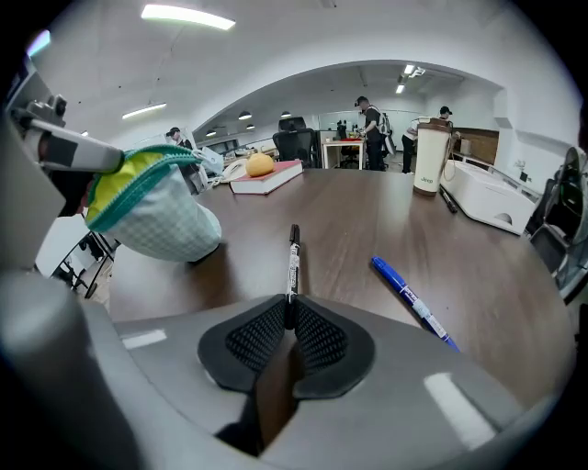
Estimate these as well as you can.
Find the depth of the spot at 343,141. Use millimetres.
around 2303 mm
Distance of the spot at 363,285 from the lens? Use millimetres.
around 135 mm
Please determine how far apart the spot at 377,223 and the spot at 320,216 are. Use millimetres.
around 104 mm
